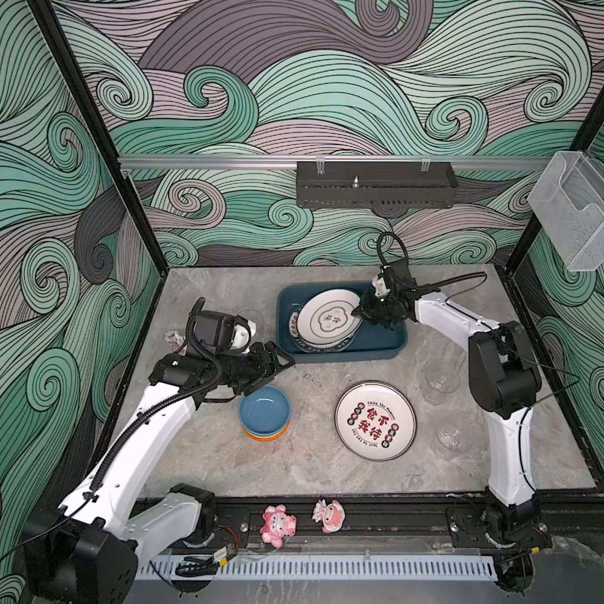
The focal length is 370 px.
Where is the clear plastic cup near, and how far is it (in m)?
(452, 437), 0.873 m
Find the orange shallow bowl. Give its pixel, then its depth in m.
(263, 439), 0.826 m
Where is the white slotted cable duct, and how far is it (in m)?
(343, 567), 0.710 m
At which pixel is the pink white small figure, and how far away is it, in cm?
(331, 516), 73.4 cm
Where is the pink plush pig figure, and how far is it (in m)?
(277, 525), 0.720 m
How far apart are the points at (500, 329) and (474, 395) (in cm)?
11.8
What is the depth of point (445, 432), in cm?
87.4
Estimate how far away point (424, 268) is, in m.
1.264
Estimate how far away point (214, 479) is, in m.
0.811
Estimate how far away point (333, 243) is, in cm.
122.7
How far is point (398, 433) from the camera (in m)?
0.881
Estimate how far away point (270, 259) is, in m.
1.264
